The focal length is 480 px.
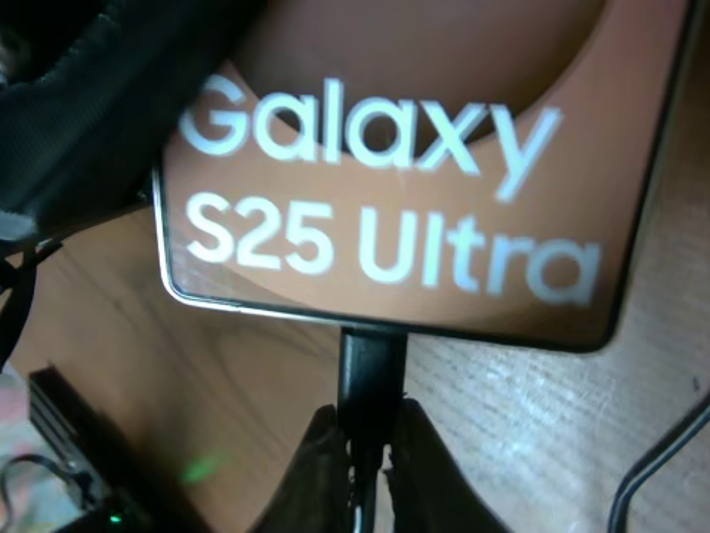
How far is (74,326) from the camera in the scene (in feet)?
1.467

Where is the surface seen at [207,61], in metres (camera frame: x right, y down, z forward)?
(-0.020, -0.028, 0.065)

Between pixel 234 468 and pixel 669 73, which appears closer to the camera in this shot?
pixel 669 73

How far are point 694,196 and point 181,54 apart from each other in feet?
0.513

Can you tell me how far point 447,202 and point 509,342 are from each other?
0.081 ft

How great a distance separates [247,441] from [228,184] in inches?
10.80

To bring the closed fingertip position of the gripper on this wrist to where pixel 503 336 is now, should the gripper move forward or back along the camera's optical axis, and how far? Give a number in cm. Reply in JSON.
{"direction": "back", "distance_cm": 1.9}

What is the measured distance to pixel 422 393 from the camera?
22.4 centimetres

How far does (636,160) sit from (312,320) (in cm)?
5.4

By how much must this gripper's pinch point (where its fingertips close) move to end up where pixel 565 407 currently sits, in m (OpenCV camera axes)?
(0.081, 0.020, 0.089)

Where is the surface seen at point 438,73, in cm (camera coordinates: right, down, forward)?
(1.2, -2.6, 6.6)

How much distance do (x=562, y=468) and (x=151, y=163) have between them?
0.188 meters

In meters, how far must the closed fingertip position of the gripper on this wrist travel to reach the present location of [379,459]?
0.006

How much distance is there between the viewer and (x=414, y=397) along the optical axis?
0.743 ft

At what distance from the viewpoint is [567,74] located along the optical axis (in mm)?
64

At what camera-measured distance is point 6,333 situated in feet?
0.367

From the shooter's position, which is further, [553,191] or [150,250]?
[150,250]

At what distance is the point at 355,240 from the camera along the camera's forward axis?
0.246ft

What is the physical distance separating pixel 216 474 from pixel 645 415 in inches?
11.13

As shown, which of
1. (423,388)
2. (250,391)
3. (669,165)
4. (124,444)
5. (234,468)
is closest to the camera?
(669,165)

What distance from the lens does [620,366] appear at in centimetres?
17.0

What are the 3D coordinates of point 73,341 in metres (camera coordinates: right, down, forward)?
(-0.266, 0.071, 0.453)

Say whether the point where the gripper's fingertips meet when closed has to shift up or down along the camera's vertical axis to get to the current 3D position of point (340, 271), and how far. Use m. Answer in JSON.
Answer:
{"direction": "up", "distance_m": 0.034}

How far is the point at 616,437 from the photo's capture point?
0.175 m

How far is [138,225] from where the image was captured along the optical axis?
1.151 ft

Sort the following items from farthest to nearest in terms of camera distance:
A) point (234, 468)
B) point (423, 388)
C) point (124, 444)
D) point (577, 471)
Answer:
1. point (124, 444)
2. point (234, 468)
3. point (423, 388)
4. point (577, 471)

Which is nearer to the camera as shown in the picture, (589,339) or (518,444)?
(589,339)
